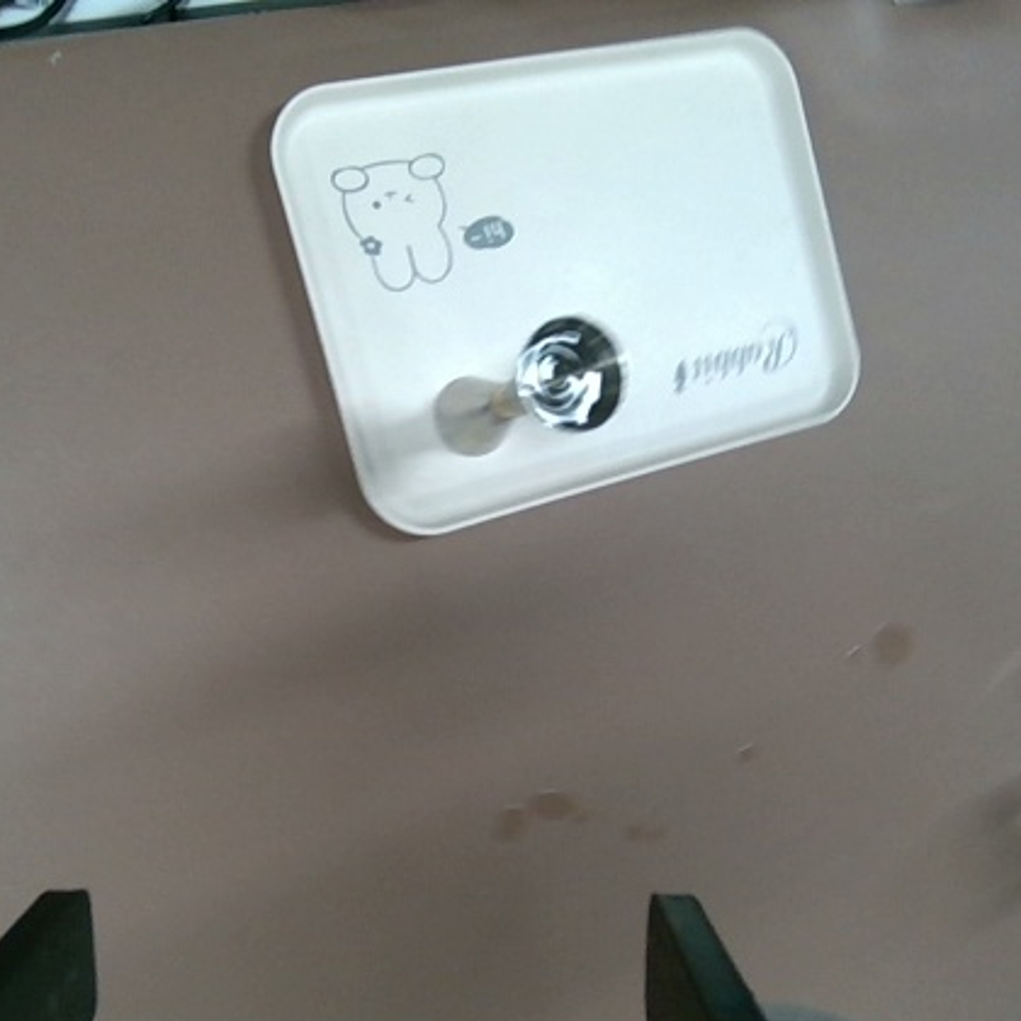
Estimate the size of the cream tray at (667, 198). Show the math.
True span ≈ 22.2 cm
Opposite edges: (517, 58), (627, 477)
Apparent span = √((627 - 517)² + (477 - 58)²) = 433 px
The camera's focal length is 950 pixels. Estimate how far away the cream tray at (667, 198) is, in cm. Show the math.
Depth = focal length · true span / apparent span = 950 · 22.2 / 433 = 48.7 cm
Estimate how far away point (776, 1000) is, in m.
0.553
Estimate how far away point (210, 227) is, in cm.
44.1
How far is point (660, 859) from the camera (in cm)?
52.6
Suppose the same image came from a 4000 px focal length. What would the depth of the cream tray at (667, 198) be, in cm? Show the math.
Depth = focal length · true span / apparent span = 4000 · 22.2 / 433 = 205.1 cm
